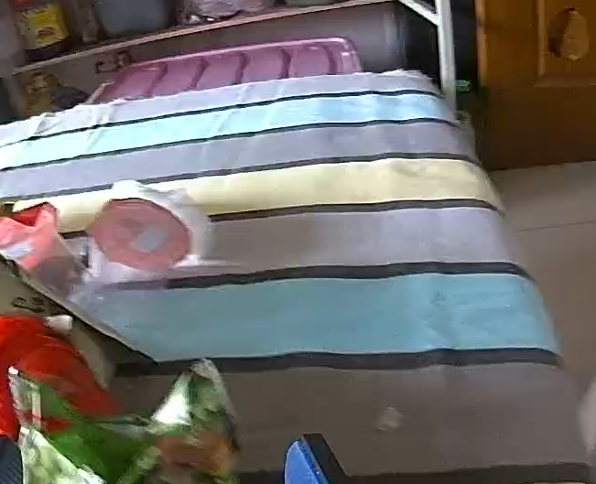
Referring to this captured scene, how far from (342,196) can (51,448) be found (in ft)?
0.69

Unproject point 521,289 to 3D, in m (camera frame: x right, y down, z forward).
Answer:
(0.098, 0.017, 0.230)

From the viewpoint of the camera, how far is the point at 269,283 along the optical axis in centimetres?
24.8

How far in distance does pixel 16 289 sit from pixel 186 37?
1.16 metres

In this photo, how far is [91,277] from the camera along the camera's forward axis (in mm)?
266

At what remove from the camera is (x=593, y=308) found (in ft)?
2.98

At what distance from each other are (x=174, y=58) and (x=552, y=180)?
2.976ft

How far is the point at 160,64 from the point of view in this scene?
1.18 m

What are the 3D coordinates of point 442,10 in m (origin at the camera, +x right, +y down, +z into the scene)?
(0.287, -0.425, 0.966)

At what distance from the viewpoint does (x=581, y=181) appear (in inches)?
48.19

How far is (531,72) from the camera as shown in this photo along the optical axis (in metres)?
1.16

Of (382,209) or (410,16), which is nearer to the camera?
(382,209)

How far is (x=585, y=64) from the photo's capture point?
115.0cm

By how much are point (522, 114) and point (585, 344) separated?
1.881 ft

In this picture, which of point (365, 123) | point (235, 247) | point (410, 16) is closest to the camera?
point (235, 247)

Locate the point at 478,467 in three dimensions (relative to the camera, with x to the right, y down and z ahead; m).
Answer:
(0.061, 0.069, 0.165)

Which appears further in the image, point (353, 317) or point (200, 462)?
point (353, 317)

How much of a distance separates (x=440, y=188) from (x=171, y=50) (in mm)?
1081

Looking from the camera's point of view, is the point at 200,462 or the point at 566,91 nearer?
the point at 200,462

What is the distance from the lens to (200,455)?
132 mm

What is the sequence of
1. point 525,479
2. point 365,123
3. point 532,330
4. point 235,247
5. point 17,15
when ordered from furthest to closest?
point 17,15 → point 365,123 → point 235,247 → point 532,330 → point 525,479

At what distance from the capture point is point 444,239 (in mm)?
261

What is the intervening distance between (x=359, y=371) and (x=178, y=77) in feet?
3.25
